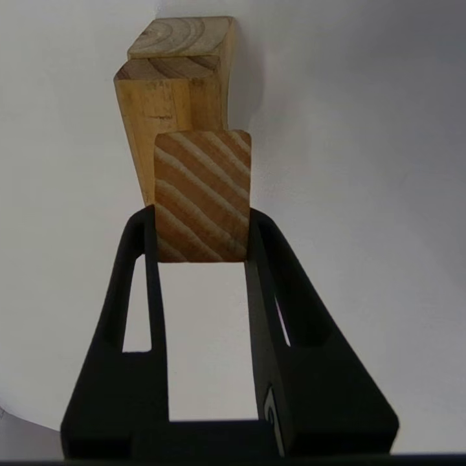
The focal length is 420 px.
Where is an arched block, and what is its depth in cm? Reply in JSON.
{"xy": [182, 39], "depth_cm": 13.0}
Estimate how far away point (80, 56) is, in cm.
16.8
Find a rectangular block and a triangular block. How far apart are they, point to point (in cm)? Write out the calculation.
Rectangular block: at (156, 109), depth ~ 12.1 cm
Triangular block: at (201, 194), depth ~ 10.7 cm
Gap across the image ~ 2.9 cm
Depth gap = 12.1 - 10.7 = 1.4 cm
Total distance = sqrt(gap across the image**2 + depth gap**2) = sqrt(2.9**2 + 1.4**2) = 3.2 cm
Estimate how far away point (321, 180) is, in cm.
17.3
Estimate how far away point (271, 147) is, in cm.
17.0
